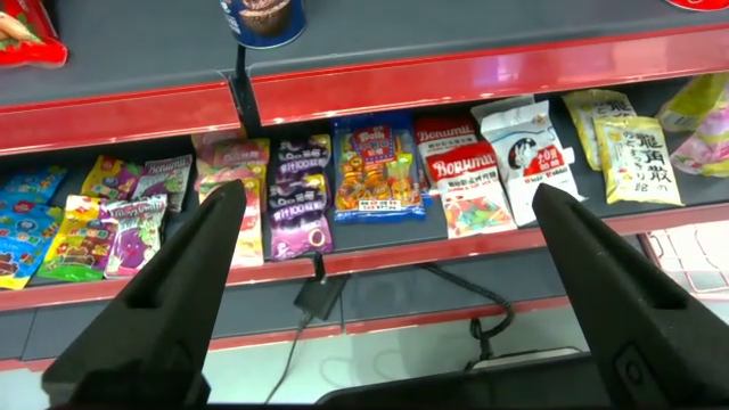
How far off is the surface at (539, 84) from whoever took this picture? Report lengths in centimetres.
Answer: Approximately 31.6 centimetres.
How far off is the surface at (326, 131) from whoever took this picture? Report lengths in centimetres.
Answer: Approximately 75.8 centimetres.
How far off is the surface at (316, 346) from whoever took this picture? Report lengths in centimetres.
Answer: Approximately 112.6 centimetres.
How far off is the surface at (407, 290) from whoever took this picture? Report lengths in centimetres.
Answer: Approximately 104.3 centimetres.
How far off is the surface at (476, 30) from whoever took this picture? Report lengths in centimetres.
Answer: Approximately 30.7 centimetres.
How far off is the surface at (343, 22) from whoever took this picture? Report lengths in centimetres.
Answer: Approximately 31.9 centimetres.
